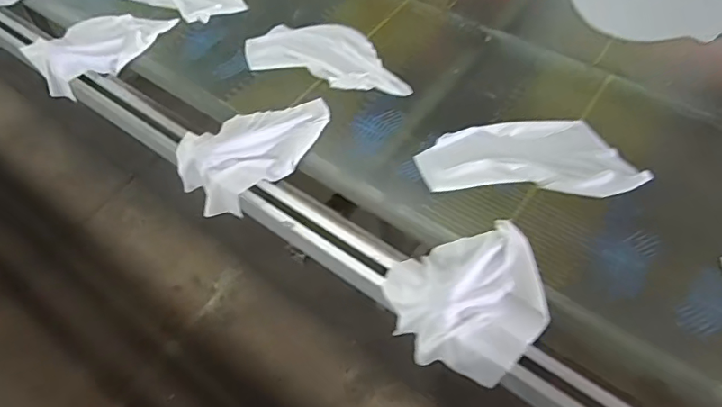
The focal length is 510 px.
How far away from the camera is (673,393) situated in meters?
0.73

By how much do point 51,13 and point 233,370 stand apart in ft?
3.54

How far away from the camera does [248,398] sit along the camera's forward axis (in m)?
1.47

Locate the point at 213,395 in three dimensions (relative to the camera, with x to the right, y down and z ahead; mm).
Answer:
(-425, 555, 1476)

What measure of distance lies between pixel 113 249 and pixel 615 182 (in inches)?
60.57

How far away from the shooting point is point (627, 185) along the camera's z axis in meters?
0.88

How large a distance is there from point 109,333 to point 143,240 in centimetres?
31.5

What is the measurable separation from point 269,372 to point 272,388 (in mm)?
46

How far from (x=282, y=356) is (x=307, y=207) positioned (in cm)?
77.8

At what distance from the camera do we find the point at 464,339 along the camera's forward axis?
2.390 ft

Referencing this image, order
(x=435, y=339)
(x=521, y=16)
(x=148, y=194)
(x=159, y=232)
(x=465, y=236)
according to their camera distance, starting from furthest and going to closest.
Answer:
(x=148, y=194)
(x=159, y=232)
(x=521, y=16)
(x=465, y=236)
(x=435, y=339)

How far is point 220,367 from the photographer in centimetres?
152.0

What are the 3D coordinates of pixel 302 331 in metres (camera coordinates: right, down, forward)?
(-0.177, 0.385, 1.536)

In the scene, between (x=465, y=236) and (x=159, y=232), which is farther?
(x=159, y=232)

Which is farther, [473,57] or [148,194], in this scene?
[148,194]

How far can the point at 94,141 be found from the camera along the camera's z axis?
2171 millimetres

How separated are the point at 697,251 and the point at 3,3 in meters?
1.63

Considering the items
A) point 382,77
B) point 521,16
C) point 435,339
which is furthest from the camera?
point 521,16

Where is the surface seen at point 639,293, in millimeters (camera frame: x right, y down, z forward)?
(424, 136, 779)

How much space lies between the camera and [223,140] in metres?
0.96

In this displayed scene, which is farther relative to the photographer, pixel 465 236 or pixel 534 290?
pixel 465 236

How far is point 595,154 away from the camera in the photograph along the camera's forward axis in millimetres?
913

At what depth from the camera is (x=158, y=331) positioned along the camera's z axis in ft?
5.26
